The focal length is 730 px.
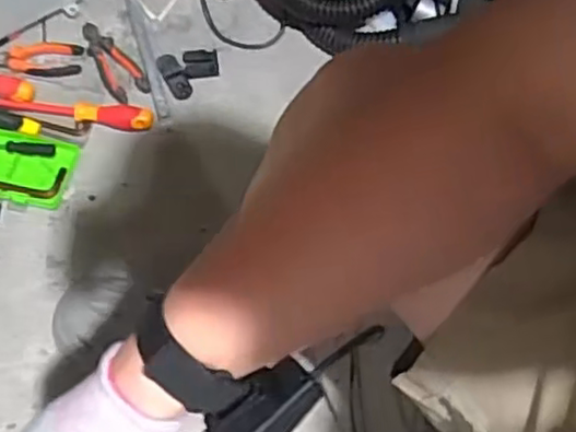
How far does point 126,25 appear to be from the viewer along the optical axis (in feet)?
3.542

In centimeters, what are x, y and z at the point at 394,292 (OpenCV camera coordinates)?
(5.3, 3.7, 37.6)

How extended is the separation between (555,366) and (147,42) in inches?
32.38

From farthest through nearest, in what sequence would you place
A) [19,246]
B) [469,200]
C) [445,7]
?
[445,7]
[19,246]
[469,200]

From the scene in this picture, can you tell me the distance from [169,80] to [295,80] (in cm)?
18.4

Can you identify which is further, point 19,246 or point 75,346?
point 19,246

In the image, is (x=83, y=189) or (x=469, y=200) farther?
(x=83, y=189)

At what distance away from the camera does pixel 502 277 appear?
41.5 cm

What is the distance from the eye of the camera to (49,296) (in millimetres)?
917

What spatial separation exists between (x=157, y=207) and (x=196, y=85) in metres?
0.202

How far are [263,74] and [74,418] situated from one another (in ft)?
2.476

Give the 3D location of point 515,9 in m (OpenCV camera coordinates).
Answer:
(0.103, -0.094, 0.328)

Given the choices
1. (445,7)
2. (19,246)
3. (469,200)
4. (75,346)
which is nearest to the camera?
(469,200)

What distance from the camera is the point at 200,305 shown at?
36.9 centimetres

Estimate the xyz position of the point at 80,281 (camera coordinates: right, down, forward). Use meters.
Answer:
(-0.255, 0.078, 0.891)

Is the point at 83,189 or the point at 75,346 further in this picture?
the point at 83,189

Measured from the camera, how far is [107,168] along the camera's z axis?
3.204 ft

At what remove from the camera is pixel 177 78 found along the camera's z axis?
3.424ft

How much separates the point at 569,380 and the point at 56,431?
0.277 m

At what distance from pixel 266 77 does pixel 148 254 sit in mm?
322

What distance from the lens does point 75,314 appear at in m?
0.822

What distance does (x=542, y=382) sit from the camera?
0.431 meters

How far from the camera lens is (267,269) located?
0.369 meters
